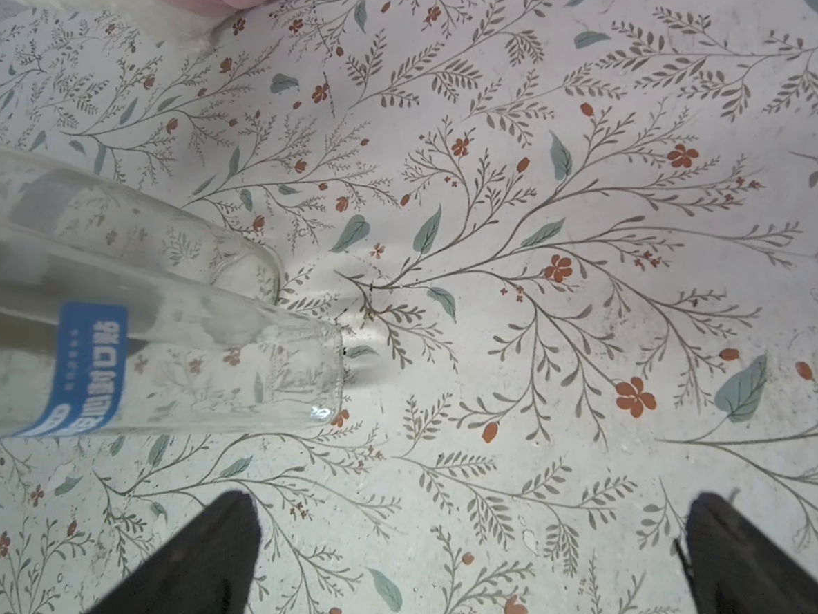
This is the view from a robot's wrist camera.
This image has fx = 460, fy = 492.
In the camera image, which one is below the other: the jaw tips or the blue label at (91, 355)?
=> The jaw tips
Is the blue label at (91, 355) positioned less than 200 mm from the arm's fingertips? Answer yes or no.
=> Yes
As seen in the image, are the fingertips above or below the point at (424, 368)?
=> Below
